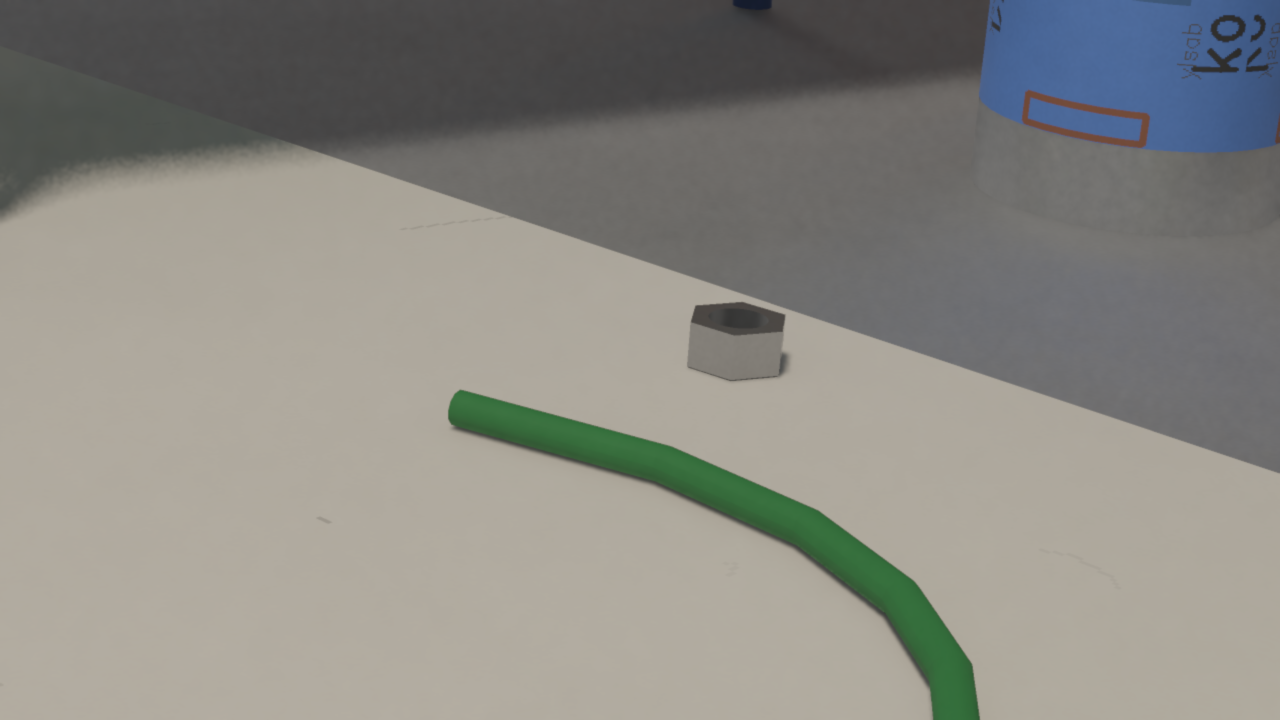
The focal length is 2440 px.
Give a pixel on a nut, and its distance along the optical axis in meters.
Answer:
(736, 341), 0.334 meters

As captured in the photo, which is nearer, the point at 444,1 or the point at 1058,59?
the point at 1058,59

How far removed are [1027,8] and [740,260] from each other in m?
0.074

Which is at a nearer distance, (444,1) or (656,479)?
(656,479)

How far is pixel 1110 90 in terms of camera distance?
1.353ft

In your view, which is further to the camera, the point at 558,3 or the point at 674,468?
the point at 558,3

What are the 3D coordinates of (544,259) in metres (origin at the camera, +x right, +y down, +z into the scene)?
(-0.015, -0.016, 0.381)

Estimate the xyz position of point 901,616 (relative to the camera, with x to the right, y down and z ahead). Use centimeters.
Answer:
(2.8, 2.8, 26.2)

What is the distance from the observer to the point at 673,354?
0.344 meters

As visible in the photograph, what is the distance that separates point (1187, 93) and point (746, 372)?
0.384 feet

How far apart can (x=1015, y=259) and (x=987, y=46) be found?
0.173 ft

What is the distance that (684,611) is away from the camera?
0.878 ft

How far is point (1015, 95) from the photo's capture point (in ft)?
1.395

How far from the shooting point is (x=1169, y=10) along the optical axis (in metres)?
0.406

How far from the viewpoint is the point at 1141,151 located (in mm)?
414

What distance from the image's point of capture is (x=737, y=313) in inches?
13.55

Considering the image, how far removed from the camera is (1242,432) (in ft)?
1.093

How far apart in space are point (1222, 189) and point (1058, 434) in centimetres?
11.0
